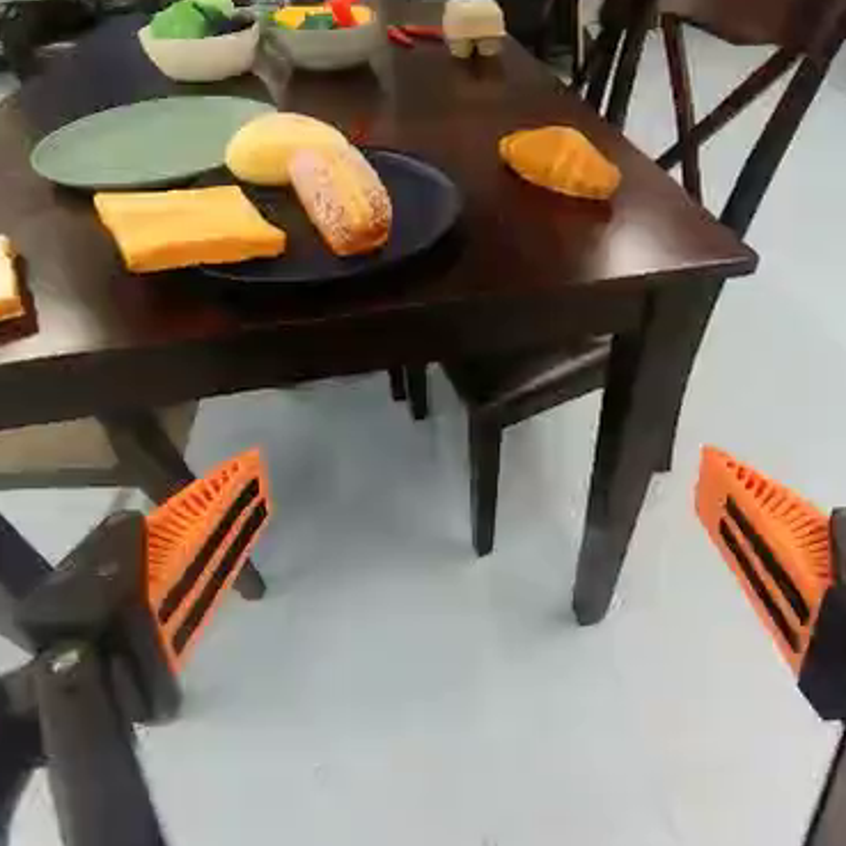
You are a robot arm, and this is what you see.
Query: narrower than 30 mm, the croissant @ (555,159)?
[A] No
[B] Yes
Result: A
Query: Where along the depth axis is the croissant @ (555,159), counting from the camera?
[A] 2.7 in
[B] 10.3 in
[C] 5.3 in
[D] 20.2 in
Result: D
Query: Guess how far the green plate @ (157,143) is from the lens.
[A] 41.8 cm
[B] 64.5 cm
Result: B
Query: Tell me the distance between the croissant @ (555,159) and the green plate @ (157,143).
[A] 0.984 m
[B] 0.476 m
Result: B
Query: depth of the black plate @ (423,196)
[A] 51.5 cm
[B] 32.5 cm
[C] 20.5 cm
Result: A
